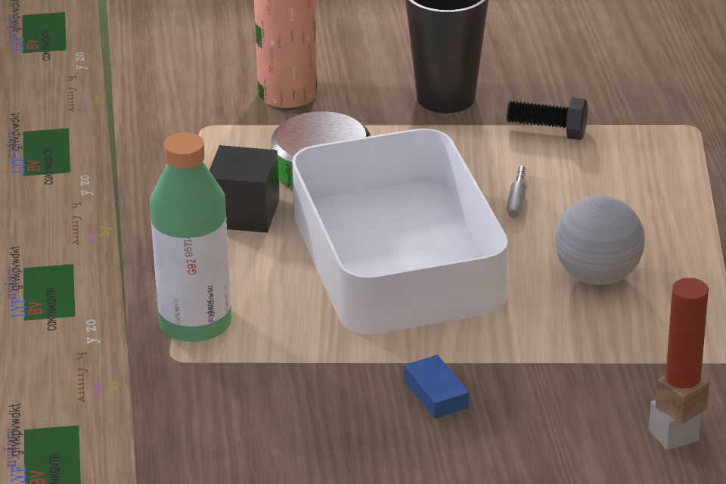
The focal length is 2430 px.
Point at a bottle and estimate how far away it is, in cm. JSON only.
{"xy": [190, 244], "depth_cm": 183.5}
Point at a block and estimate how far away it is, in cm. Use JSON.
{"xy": [248, 186], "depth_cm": 198.4}
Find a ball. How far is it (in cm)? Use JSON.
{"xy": [600, 240], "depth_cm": 189.6}
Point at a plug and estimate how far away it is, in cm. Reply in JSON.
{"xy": [516, 194], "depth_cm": 202.6}
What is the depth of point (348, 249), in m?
1.981
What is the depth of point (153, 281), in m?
1.955
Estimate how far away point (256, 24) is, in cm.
212.9
